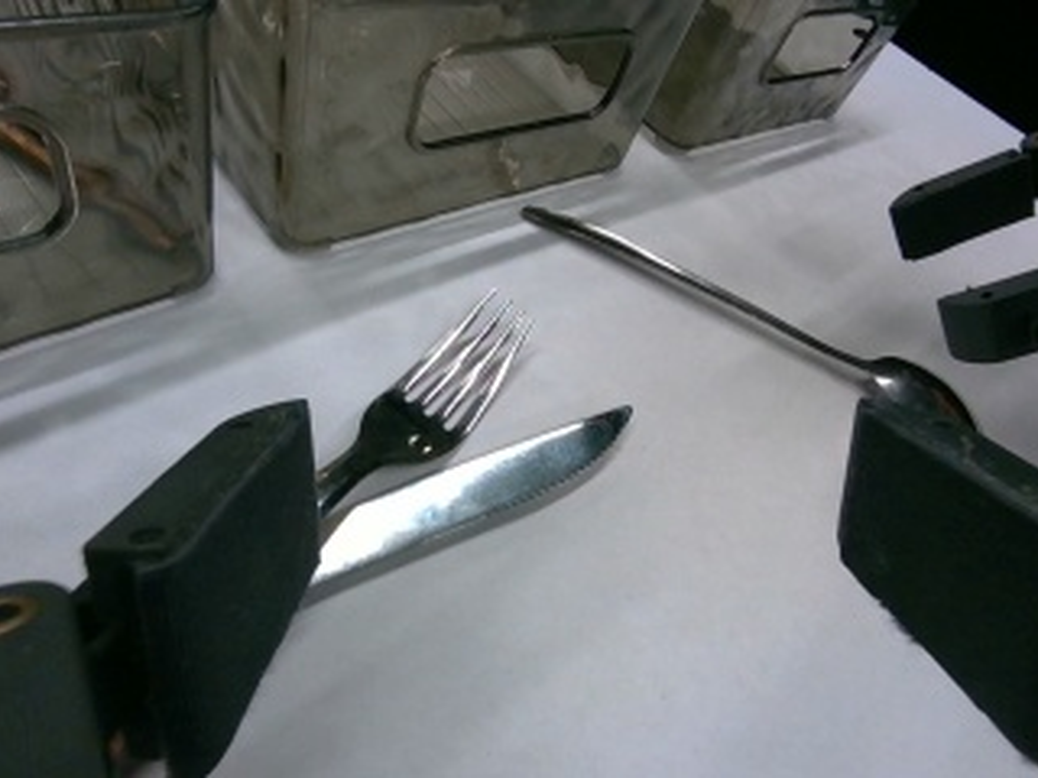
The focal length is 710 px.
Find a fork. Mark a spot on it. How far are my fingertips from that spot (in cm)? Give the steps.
Where the fingertips would meet: pixel (585, 436), depth ≈ 11.4 cm
Fork: pixel (429, 397), depth ≈ 19.0 cm
Ahead = object depth − fingertip depth = 19.0 − 11.4 = 7.6 cm
Right of the fingertips ≈ -3.5 cm
Down from the fingertips ≈ -0.6 cm
Total distance = √(ahead² + right² + down²) = √(7.6² + (-3.5)² + (-0.6)²) = 8.4 cm
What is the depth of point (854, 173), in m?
0.355
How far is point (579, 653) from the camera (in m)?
0.160
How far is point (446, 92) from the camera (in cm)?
19.2
